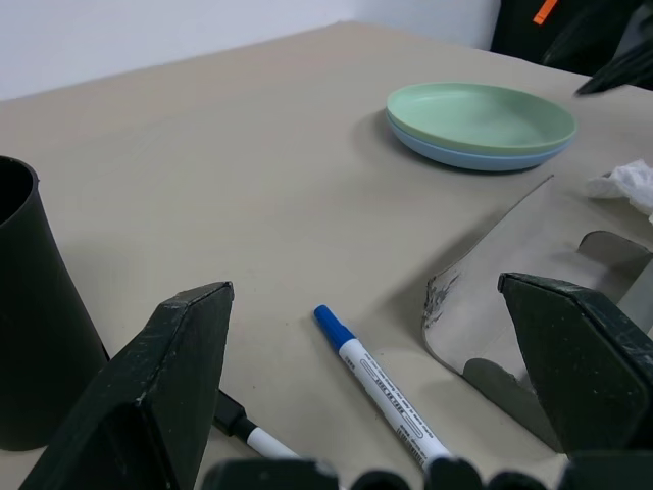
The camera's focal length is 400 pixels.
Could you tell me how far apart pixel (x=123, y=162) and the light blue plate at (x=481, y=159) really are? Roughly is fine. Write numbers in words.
Thirty-two centimetres.
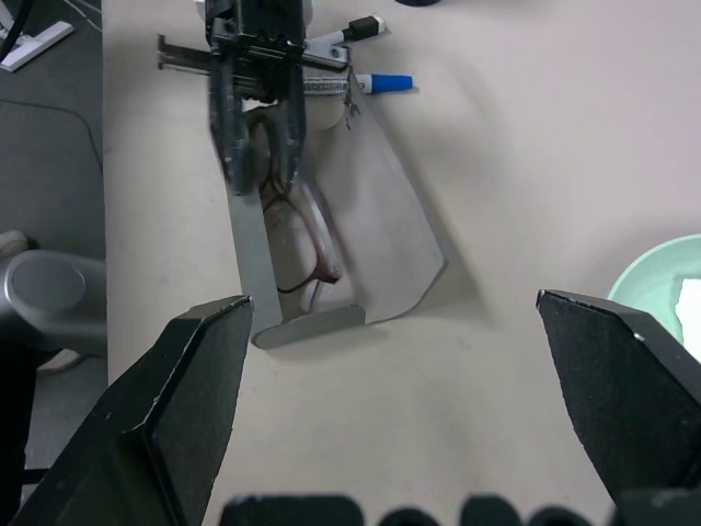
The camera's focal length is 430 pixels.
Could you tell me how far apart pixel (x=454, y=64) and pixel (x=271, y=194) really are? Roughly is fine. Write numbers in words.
Eighteen centimetres.
